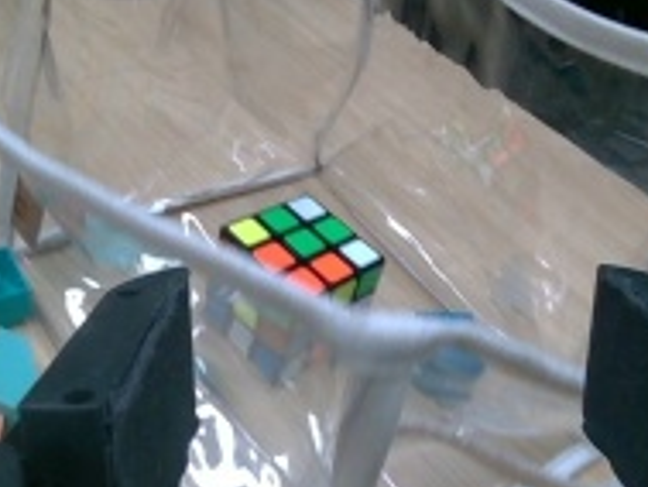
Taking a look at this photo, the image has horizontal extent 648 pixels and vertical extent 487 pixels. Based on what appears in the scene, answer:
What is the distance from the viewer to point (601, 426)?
0.097 metres

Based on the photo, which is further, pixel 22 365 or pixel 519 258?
pixel 519 258

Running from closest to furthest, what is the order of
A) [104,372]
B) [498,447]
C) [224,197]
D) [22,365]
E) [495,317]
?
[104,372] → [22,365] → [498,447] → [495,317] → [224,197]

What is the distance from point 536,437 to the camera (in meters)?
0.351

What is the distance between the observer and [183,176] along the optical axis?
45.1cm

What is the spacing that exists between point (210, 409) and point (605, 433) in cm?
25.4

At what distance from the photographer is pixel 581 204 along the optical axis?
0.513 m

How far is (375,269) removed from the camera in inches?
13.41

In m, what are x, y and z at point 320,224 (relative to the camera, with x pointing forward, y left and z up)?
(0.350, 0.002, 0.009)

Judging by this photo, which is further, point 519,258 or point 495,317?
point 519,258

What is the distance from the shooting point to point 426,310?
40.3cm

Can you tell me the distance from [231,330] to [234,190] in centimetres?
11.8

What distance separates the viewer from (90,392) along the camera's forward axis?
6.9 cm

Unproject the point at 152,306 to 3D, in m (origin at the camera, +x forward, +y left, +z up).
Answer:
(0.087, 0.020, -0.007)

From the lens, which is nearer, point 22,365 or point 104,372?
point 104,372

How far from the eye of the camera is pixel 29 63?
0.295m

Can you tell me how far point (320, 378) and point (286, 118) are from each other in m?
0.216

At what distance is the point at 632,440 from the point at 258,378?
0.270m

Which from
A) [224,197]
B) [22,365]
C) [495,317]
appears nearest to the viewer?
[22,365]

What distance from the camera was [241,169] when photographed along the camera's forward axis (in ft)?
1.535

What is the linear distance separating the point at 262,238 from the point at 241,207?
11.0 centimetres

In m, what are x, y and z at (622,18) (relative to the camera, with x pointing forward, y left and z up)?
(1.937, -0.770, 0.580)

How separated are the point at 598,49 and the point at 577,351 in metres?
0.221
